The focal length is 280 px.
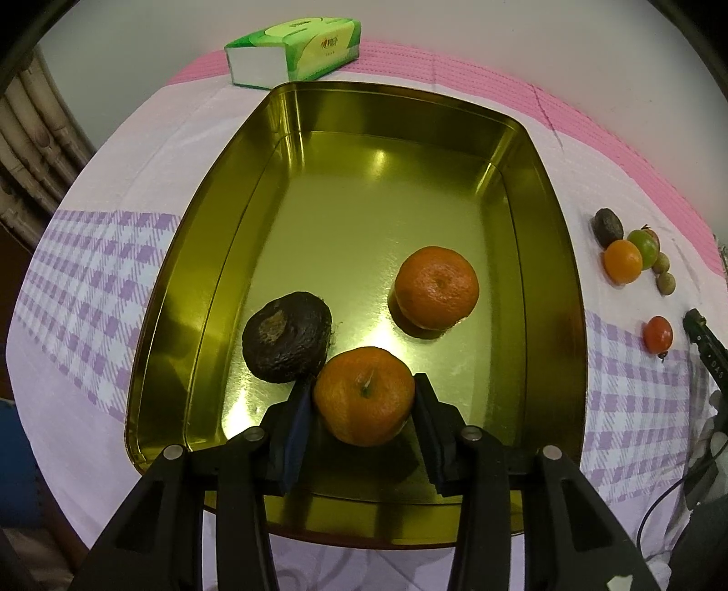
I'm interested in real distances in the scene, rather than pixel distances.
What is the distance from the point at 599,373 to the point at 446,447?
14.2cm

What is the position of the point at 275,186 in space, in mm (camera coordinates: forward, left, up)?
(161, 56, 79)

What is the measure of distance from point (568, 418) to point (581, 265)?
0.129m

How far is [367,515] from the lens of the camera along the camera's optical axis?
10.4cm

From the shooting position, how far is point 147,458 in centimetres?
7.4

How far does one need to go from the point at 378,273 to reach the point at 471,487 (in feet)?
0.364

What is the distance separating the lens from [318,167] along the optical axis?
168 mm

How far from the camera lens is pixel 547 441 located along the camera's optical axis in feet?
0.317

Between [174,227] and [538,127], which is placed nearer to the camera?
[174,227]

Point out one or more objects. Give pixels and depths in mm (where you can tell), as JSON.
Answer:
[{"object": "gold tray", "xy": [555, 217], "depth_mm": 113}, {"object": "green tissue pack", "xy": [295, 49]}, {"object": "dark wrinkled fruit", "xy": [286, 337], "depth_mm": 101}]

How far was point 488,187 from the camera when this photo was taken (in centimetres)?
17.2

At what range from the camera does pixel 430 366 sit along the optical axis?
5.14 inches

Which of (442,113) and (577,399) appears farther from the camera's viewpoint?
(442,113)

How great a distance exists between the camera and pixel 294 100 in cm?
15.2

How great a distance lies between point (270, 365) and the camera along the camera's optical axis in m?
0.098

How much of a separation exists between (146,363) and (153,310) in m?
0.021

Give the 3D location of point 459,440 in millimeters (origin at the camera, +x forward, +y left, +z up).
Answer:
(74, -29, -39)

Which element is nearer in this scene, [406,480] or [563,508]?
[563,508]
